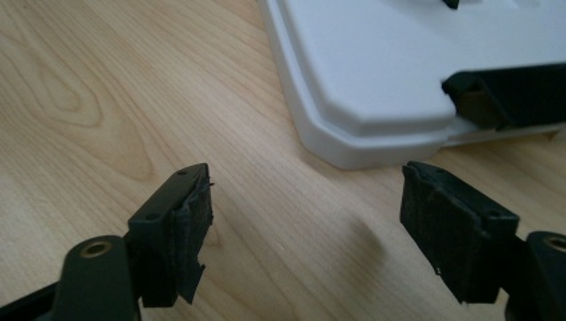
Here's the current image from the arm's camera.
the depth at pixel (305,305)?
10.1 cm
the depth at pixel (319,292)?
10.3 cm
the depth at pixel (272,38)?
15.2 cm
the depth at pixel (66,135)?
12.2 cm
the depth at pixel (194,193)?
7.5 cm
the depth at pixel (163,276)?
6.3 cm
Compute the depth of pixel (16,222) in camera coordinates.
10.4 cm
